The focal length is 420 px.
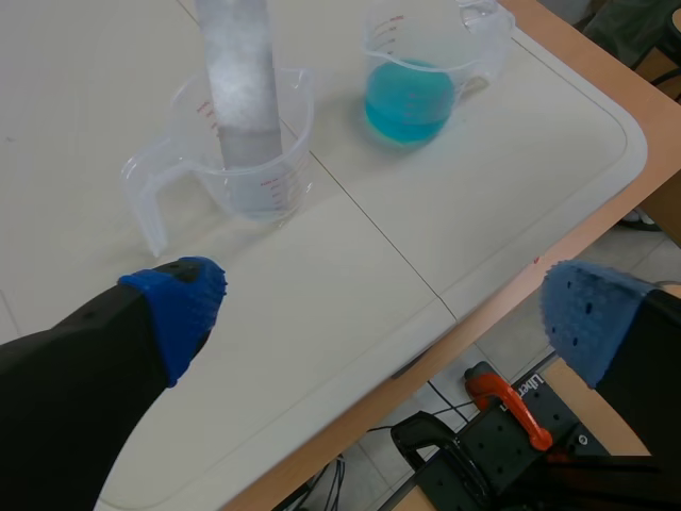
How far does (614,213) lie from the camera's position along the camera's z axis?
22.97 inches

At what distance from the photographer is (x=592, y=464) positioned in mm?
394

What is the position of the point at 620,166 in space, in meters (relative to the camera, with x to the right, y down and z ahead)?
(0.247, -0.087, 0.369)

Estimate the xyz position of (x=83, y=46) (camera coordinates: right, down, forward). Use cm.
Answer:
(-25.6, -21.4, 40.7)

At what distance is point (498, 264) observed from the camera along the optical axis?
1.071ft

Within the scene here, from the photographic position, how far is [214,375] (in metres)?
0.285

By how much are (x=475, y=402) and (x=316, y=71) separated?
0.419m

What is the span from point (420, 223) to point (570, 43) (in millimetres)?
645

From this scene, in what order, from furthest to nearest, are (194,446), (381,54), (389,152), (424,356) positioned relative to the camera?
(424,356), (389,152), (381,54), (194,446)

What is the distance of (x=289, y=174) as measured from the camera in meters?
0.284

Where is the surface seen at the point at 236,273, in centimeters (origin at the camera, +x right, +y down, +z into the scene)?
(-8.1, 0.7, 31.7)

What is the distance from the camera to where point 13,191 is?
33.9 cm

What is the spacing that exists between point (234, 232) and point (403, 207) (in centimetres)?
13.8

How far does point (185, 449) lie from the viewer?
266 mm

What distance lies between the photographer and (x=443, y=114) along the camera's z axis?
356mm

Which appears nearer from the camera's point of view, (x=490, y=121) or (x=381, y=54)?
(x=381, y=54)

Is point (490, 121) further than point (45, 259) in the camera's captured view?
Yes

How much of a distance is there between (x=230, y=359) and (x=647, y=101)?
78.7 centimetres

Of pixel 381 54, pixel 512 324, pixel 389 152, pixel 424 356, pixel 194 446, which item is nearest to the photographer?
pixel 194 446

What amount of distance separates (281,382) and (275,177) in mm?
139

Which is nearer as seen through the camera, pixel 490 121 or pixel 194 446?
pixel 194 446

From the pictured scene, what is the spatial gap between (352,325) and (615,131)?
310 mm

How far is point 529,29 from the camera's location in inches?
29.92
